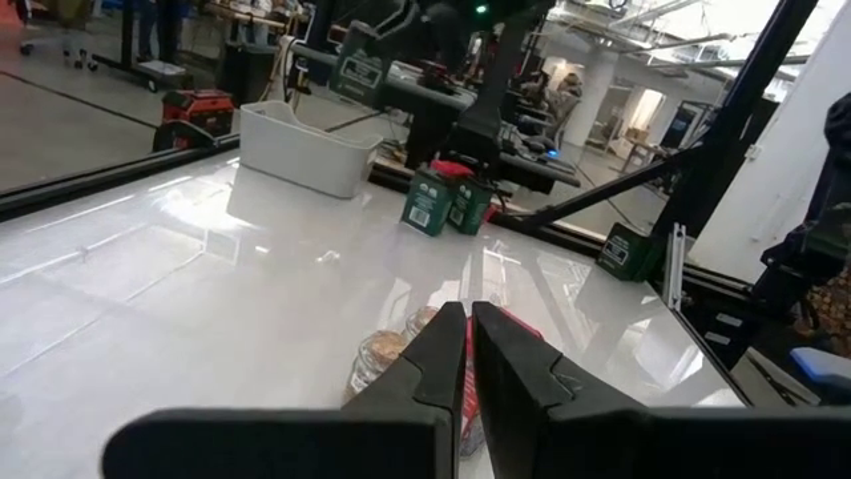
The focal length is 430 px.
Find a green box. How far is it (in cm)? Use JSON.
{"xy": [471, 204], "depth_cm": 62.5}
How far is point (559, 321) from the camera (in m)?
0.500
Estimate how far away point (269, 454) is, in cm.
3.5
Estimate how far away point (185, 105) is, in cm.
254.4
